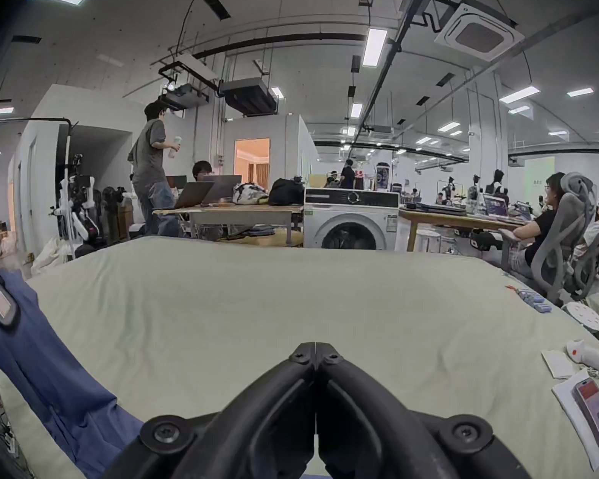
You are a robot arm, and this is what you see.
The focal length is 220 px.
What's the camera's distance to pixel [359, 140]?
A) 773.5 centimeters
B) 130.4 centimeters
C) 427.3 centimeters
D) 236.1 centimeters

A) 773.5 centimeters

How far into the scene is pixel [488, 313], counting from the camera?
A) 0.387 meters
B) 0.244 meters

A) 0.387 meters

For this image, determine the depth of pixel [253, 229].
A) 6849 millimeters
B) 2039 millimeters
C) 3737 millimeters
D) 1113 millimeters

B) 2039 millimeters

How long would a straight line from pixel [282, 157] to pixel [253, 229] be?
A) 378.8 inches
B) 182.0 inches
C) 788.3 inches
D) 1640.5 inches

B) 182.0 inches

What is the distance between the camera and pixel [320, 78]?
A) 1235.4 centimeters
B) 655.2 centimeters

B) 655.2 centimeters

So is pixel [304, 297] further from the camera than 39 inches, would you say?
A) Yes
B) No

B) No

